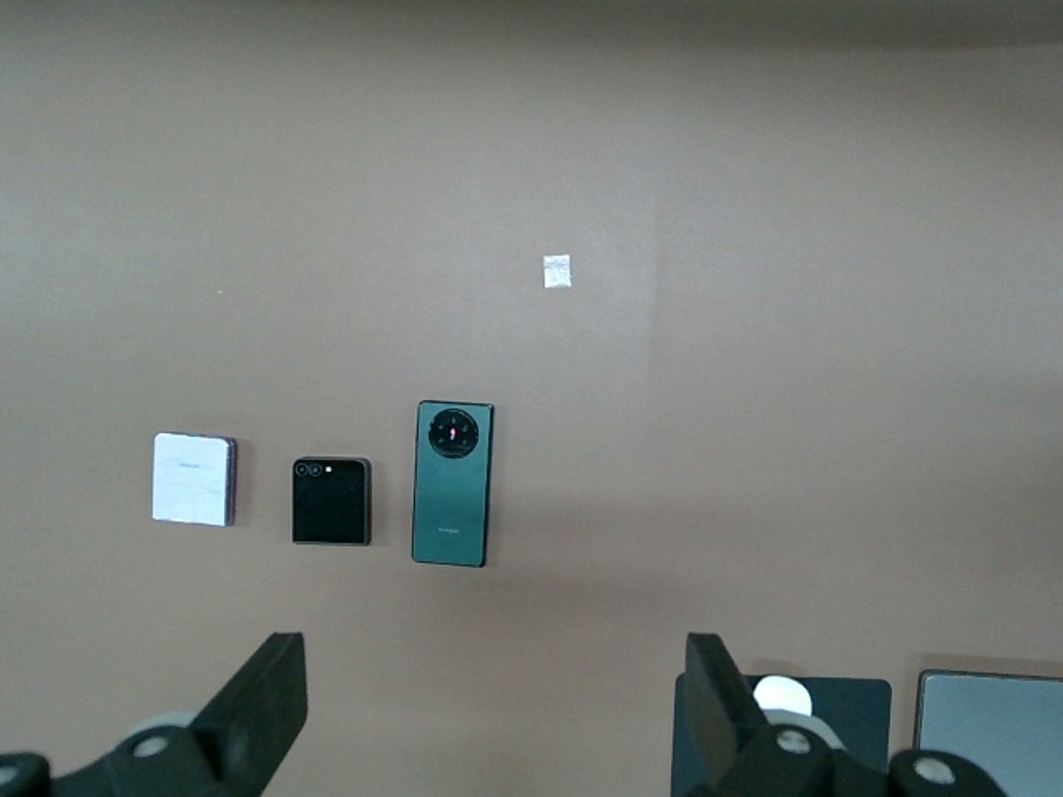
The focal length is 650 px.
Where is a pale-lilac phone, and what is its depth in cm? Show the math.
Pixel: (195, 480)
Opposite edges: (192, 523), (195, 433)
Size in pixels = sqrt((195 - 192)**2 + (523 - 433)**2) = 90 px
True size ~ 8.7 cm
Distance = focal length * true size / size in pixels = 650 * 8.7 / 90 = 62.8 cm
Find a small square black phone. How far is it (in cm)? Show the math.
Pixel: (333, 502)
Opposite edges: (332, 459), (332, 543)
Size in pixels = 543 - 459 = 84 px
True size ~ 8.3 cm
Distance = focal length * true size / size in pixels = 650 * 8.3 / 84 = 64.2 cm
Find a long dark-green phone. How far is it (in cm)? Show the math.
Pixel: (454, 484)
Opposite edges: (448, 564), (456, 403)
Size in pixels = sqrt((456 - 448)**2 + (564 - 403)**2) = 161 px
True size ~ 15.5 cm
Distance = focal length * true size / size in pixels = 650 * 15.5 / 161 = 62.6 cm
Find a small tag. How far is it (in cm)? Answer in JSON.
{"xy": [557, 271], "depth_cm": 60.1}
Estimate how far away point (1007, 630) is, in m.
0.607
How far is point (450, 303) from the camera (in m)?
0.607
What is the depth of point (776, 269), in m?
0.593
